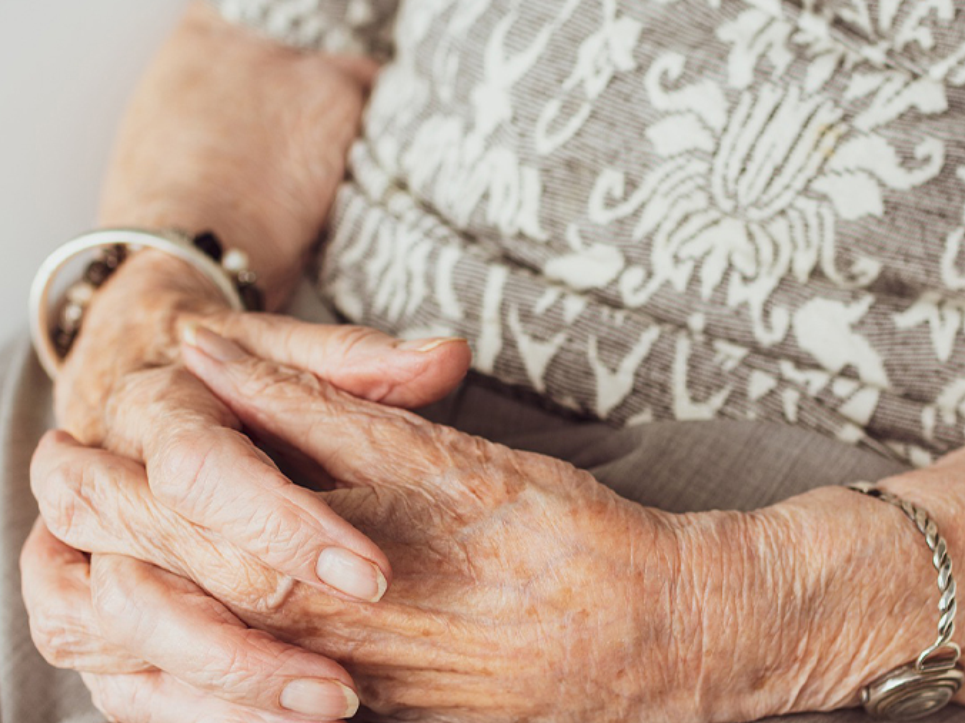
camera-to-silver chain bracelet distance = 41.7 centimetres
